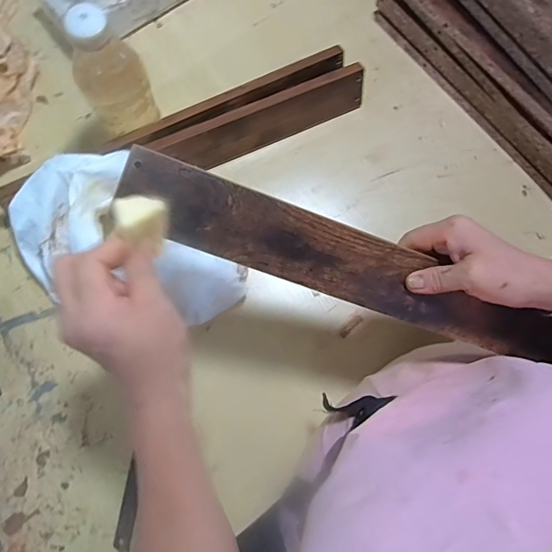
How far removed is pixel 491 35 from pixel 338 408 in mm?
484

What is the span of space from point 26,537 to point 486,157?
2.381ft

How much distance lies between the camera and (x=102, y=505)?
507 mm

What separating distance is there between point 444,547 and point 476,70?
0.544 meters

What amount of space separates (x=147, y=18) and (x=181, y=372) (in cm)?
55.1

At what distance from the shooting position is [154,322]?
0.987ft

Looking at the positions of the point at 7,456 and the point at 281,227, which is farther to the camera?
the point at 7,456

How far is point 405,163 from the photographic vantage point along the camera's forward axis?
1.939 feet

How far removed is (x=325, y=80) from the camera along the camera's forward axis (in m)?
0.548

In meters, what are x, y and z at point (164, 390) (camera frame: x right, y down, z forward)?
(-0.078, 0.079, 0.313)

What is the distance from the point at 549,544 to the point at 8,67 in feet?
2.437

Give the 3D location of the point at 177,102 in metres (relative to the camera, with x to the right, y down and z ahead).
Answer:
(-0.144, -0.255, 0.616)

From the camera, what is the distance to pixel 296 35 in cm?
64.0

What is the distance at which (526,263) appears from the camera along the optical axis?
0.351 meters

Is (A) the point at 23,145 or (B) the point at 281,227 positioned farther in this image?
(A) the point at 23,145

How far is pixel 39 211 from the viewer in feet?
1.591

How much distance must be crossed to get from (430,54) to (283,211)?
0.413 metres

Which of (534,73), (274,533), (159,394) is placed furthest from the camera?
(534,73)

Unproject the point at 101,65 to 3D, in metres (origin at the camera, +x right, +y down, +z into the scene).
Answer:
(-0.178, -0.215, 0.424)

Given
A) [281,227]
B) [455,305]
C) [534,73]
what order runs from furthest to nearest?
[534,73] > [455,305] > [281,227]

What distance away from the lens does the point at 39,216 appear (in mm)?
485

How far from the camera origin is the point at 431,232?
1.210ft

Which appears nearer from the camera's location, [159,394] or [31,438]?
[159,394]
